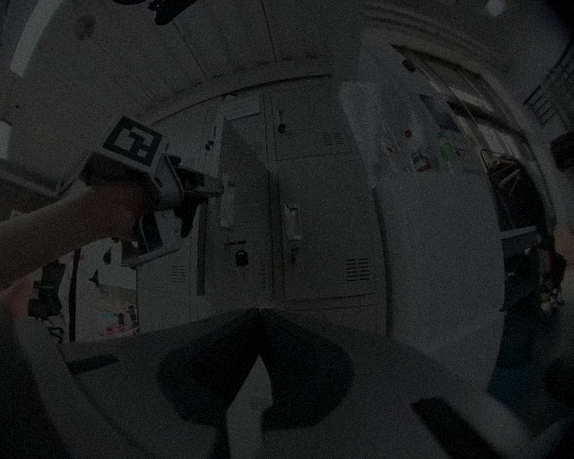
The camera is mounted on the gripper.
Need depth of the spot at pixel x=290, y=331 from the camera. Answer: About 0.077 metres
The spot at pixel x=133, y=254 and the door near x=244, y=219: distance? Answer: About 0.213 metres
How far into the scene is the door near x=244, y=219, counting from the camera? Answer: About 0.323 metres
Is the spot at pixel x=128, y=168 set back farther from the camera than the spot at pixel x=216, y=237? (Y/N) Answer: N
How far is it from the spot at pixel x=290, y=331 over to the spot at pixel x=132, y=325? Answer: About 1.915 metres
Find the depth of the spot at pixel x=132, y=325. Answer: About 0.956 metres
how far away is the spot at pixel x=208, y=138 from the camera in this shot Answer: About 0.591 metres
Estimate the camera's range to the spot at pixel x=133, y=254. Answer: About 0.139 metres
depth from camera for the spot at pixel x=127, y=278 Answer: About 1.267 metres
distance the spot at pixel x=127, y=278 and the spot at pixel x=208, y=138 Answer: About 1.905 metres
